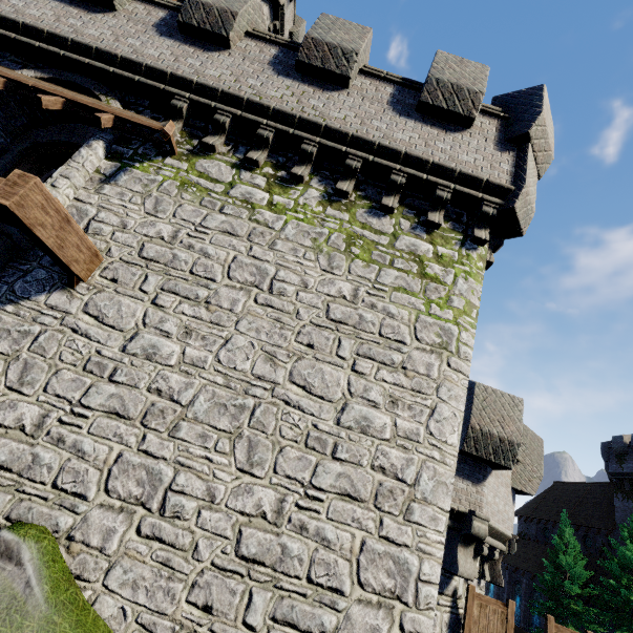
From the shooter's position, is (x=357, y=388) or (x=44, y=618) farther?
(x=357, y=388)

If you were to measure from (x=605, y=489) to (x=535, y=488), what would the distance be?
40090mm

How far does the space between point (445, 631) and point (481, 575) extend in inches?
83.3

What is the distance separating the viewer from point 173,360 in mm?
5271

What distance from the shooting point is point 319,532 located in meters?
4.48

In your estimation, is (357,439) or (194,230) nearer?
(357,439)

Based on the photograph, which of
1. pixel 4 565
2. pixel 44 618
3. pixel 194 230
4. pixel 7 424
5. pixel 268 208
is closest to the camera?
pixel 44 618

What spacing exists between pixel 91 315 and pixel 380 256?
16.8ft

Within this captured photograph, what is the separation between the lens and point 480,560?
9174mm

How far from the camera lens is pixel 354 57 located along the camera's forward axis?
7.74m

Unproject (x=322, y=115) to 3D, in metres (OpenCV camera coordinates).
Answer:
(0.15, -4.43, 7.43)

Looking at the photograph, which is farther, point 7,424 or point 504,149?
point 504,149

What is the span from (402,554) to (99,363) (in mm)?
5125

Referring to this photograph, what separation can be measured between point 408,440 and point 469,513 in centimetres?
458

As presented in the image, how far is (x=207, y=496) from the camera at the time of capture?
4535mm

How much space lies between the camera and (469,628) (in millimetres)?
7439

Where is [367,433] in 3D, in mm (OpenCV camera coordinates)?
(786, 1770, 5092)

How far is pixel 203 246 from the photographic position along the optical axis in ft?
20.4

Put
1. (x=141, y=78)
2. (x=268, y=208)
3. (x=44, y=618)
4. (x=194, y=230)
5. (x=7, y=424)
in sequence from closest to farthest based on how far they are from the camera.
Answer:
1. (x=44, y=618)
2. (x=7, y=424)
3. (x=194, y=230)
4. (x=268, y=208)
5. (x=141, y=78)

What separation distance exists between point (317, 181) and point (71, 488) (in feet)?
22.0

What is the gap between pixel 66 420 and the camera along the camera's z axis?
476 cm

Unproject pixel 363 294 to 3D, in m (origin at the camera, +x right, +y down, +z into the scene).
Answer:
(0.87, -0.40, 6.13)

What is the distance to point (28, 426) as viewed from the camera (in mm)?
4683
